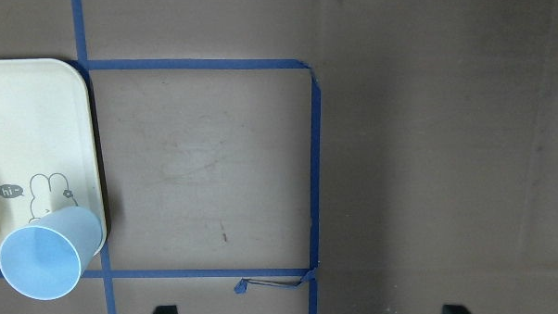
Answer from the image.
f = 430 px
Rotating the image by a half turn, which half holds the cup, left or right? right
To make the centring error on the cup worse, should the camera be rotated left or right? right
